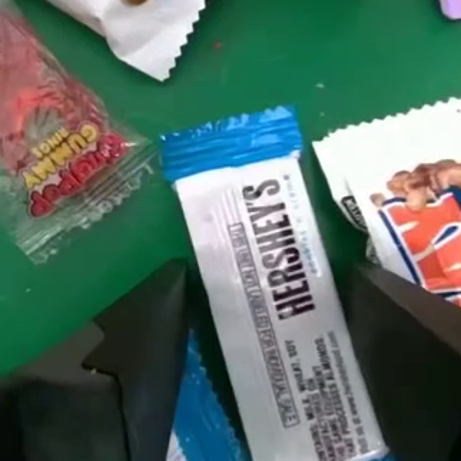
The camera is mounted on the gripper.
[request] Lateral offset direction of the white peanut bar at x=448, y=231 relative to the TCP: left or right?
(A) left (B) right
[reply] (B) right
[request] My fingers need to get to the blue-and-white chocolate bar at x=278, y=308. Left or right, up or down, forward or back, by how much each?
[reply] right: 3 mm; down: 1 mm; back: 8 mm
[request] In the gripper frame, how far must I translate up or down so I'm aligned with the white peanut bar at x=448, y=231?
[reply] up: 16 mm
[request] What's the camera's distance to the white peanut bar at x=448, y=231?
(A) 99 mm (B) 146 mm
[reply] (A) 99 mm
